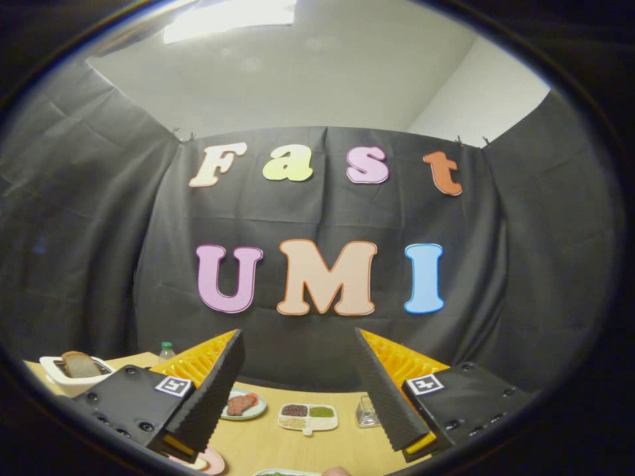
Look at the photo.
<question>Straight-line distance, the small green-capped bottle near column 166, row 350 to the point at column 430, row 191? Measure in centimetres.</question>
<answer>108 centimetres</answer>
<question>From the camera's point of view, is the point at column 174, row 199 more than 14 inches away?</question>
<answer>yes</answer>
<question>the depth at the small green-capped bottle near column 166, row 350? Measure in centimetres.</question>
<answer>40 centimetres</answer>
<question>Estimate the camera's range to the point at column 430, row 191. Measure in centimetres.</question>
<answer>76 centimetres</answer>
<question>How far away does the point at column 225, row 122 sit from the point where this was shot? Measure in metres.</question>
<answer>1.76 metres</answer>
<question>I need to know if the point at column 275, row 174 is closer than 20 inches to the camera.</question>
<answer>no</answer>
